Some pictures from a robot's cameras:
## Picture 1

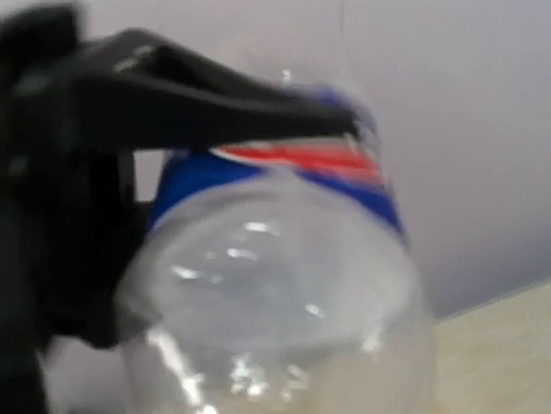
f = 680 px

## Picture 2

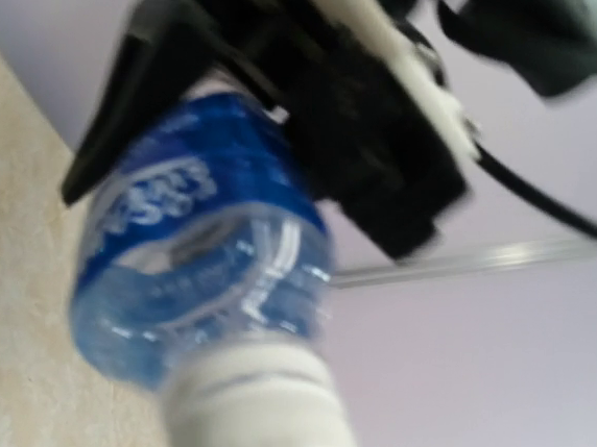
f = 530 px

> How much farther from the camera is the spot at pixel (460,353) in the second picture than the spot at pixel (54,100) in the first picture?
654 mm.
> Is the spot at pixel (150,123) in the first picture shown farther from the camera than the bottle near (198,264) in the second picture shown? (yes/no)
Yes.
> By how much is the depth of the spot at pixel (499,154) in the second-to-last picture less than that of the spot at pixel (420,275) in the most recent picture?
276 mm.
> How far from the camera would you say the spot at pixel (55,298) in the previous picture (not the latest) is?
About 178 mm.
